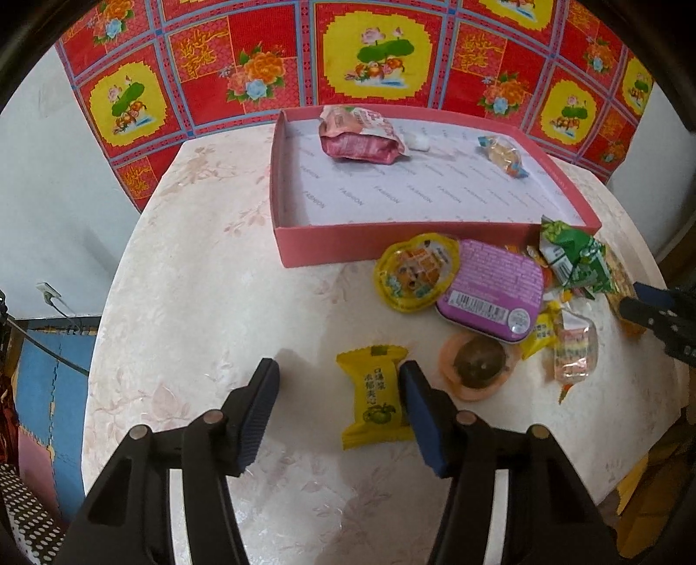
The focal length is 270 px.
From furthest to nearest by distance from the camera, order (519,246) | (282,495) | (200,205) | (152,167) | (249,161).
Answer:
(152,167) → (249,161) → (200,205) → (519,246) → (282,495)

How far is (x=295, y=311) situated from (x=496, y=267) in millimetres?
110

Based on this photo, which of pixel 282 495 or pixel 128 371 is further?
pixel 128 371

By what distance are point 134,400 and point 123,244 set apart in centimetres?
43.6

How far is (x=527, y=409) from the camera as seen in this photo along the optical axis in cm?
11.2

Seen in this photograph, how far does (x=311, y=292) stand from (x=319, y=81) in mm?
236

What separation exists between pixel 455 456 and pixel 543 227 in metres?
0.136

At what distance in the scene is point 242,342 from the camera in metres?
0.133

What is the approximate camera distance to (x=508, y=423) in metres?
0.109

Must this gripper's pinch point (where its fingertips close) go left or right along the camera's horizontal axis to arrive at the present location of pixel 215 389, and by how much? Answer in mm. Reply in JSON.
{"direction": "left", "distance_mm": 62}

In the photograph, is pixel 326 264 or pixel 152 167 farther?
pixel 152 167

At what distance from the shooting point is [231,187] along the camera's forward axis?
7.62 inches

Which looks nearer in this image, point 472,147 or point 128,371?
point 128,371

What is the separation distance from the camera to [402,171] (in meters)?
0.200

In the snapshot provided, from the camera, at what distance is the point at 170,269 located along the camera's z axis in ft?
0.505

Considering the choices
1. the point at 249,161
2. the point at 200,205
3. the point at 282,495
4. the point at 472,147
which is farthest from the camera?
the point at 472,147

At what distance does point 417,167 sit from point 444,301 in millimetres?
140

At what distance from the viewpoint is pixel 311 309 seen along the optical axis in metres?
0.143

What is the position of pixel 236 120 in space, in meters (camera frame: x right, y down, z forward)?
(-0.117, -0.204, 0.243)

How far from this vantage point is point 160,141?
237 millimetres

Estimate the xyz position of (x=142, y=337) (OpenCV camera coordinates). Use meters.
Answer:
(-0.120, 0.025, 0.131)

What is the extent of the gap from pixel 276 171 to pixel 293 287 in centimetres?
8.2

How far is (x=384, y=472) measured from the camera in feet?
0.334

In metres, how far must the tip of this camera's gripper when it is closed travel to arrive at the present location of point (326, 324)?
0.022

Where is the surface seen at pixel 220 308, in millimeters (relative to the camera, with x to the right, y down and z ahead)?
(-67, 7, 142)

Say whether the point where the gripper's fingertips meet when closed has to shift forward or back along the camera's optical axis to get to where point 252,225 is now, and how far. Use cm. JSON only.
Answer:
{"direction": "forward", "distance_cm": 4.2}

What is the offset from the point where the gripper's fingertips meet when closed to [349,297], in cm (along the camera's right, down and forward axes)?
(0.7, -3.4, 1.6)
